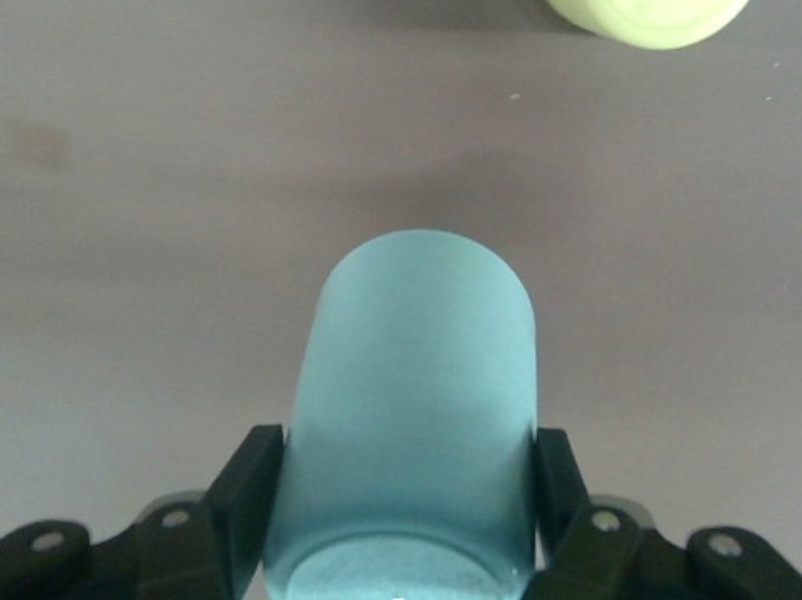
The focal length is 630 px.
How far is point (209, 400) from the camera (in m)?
0.380
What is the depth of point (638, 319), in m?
0.340
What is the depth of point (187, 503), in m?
0.119
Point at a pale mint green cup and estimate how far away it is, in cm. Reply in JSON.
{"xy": [405, 503], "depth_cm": 11.4}
